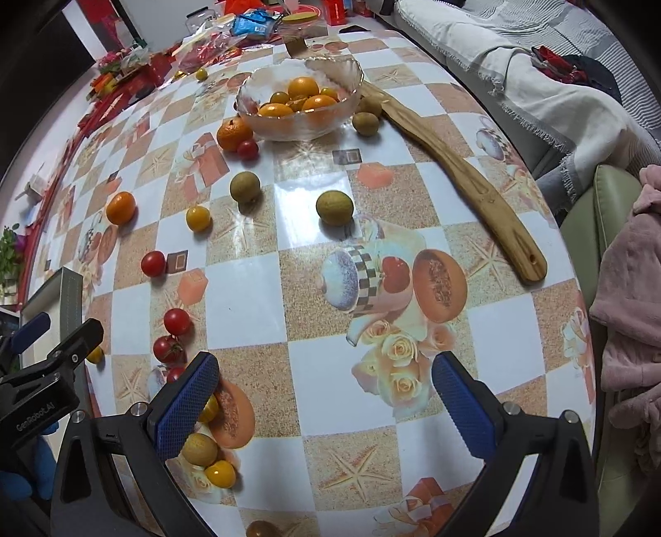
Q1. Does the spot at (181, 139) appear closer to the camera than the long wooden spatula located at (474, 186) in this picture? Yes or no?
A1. No

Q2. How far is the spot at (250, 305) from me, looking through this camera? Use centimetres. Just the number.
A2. 17.7

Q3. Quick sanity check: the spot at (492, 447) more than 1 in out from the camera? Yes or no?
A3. Yes

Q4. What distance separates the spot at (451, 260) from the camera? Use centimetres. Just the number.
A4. 17.0

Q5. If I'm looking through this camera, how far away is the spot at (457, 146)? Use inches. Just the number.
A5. 7.6

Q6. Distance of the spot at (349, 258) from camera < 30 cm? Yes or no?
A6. Yes

